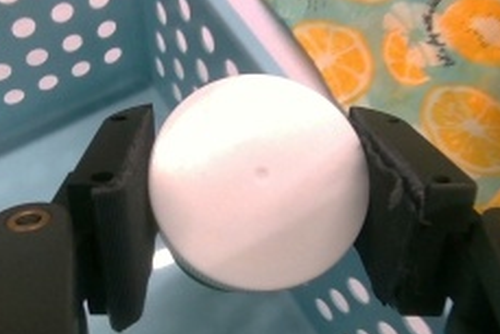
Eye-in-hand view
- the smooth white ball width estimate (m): 0.037
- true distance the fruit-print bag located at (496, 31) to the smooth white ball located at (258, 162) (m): 0.238
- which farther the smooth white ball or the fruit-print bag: fruit-print bag
